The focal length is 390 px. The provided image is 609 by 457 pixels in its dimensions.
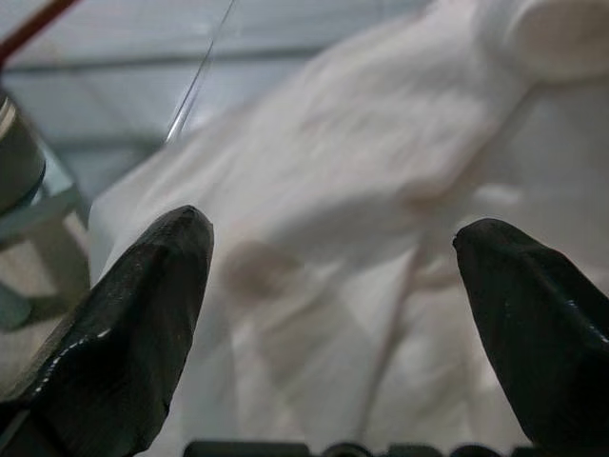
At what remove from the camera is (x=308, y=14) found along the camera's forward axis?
27.5 cm

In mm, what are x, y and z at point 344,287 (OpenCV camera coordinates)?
(13, 21, 127)

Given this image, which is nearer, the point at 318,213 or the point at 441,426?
the point at 441,426

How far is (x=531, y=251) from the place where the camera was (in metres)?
0.077

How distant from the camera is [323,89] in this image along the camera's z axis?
0.223m

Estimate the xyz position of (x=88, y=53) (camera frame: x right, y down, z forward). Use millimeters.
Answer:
(-124, -97, 221)

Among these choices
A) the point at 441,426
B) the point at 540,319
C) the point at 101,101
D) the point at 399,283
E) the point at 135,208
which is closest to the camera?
the point at 540,319

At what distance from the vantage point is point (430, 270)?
0.131 m

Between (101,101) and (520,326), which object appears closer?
(520,326)

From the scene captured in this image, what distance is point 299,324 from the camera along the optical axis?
119 mm

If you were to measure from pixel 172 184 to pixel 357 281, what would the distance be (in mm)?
96

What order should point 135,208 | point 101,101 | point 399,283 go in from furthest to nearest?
1. point 101,101
2. point 135,208
3. point 399,283

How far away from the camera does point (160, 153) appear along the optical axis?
0.186m

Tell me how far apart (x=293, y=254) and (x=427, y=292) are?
0.046 m

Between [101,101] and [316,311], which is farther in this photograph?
[101,101]

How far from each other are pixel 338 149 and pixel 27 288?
976 mm

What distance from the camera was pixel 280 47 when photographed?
0.814 ft

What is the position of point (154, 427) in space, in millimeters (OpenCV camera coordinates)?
(-27, 36, 69)

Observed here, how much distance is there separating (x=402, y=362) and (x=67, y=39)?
9.82 inches

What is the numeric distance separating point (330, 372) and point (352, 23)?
0.244m

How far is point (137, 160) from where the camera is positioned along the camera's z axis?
182 millimetres

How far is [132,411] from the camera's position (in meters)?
0.063
